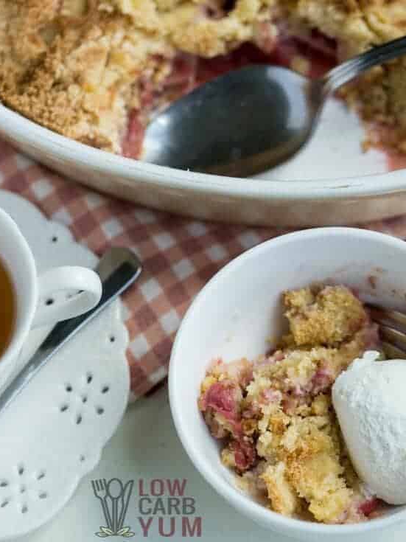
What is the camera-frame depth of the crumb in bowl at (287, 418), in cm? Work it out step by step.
Edges: (320, 284), (320, 523)
Physical size across the view ~ 9.2 cm
Size in the image = 523 - 284 = 239 px
Focal length ~ 1200 px
Depth = focal length * physical size / size in the image = 1200 * 9.2 / 239 = 46.2 cm
